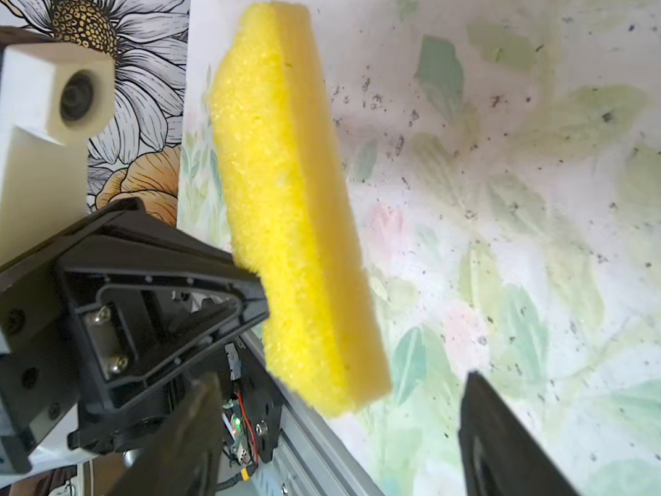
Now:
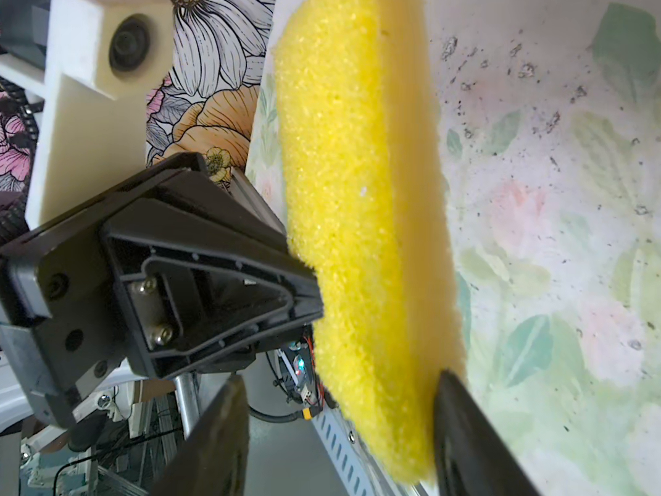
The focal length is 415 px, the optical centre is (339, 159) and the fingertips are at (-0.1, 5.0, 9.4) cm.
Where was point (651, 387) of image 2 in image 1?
[498, 378]
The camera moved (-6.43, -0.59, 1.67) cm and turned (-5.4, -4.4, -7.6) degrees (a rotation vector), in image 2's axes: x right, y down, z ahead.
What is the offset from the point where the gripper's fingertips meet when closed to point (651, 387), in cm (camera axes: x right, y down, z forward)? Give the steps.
Same point in image 1: (498, 378)
Lens distortion: small
Corrected for the turn = (498, 378) rotated by (5.4, 4.4, 7.6) degrees = (499, 356)
Shift in x = 499 - 651 = -152 px
Pixels from centre = 499 - 339 = 160 px
Depth = (focal length * move right - pixels from centre * move ahead) / shift = (415 * (-6.43) - 160 * 1.67) / (-152) = (-2668.45 - 267.2) / (-152) = -2935.65 / (-152) = 19.3 cm
Right of the camera ≈ 14.6 cm
Down from the camera ≈ 9.9 cm
Offset = (right, down, depth) - fingertips = (14.6, 9.9, 19.3) - (-0.1, 5.0, 9.4) = (14.7, 4.9, 9.9) cm
Between the fingers? no
